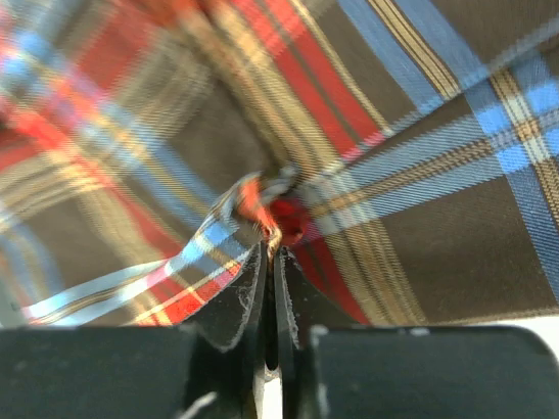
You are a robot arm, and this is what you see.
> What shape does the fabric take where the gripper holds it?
It is pinched into a narrow, bunched-up point.
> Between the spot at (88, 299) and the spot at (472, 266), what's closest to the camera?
That would be the spot at (472, 266).
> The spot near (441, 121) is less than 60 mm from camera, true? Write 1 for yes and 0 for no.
0
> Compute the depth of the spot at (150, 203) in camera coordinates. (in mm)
It's roughly 166 mm from the lens.
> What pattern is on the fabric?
It has a plaid pattern of crossing stripes.
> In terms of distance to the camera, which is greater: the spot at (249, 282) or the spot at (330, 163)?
The spot at (330, 163), I'd say.
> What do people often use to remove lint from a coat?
A lint roller
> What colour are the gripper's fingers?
Black
